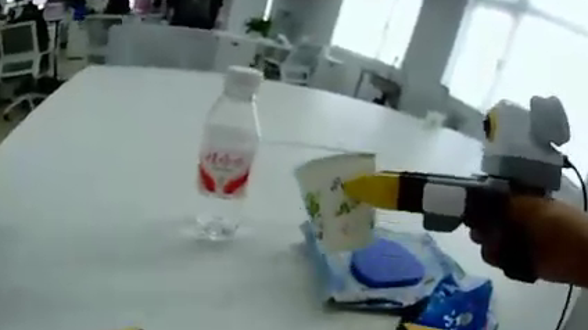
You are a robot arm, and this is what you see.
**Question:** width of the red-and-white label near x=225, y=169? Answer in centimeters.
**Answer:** Around 4.6 cm, I'd say.

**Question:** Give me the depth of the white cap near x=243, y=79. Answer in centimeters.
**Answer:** I'd estimate 22.6 cm.

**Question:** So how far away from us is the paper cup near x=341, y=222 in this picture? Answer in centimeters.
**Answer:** Maybe 24.2 cm.

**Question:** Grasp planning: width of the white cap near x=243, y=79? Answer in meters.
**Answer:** Roughly 0.029 m.

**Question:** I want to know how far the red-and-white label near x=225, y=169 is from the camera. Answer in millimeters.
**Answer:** 260 mm or so.

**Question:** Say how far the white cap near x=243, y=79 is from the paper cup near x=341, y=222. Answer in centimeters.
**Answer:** They're about 14.4 cm apart.

